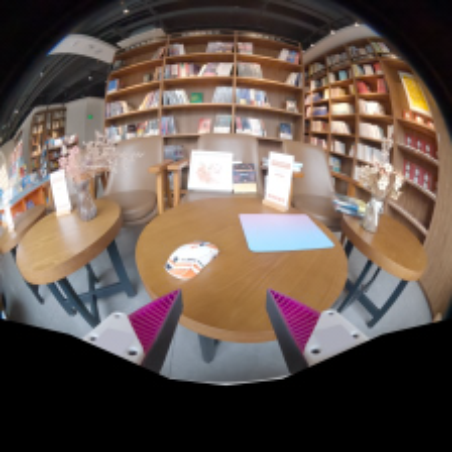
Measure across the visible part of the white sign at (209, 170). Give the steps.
Physical size ~ 26.7 cm
Opposite edges: (190, 170), (231, 170)
Size in pixels = 231 - 190 = 41 px
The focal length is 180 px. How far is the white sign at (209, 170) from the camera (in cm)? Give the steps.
Distance from the camera = focal length * physical size / size in pixels = 180 * 26.7 / 41 = 117.2 cm
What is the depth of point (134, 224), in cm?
86.2
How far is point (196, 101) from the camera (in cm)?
176.7
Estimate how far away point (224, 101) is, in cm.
165.1
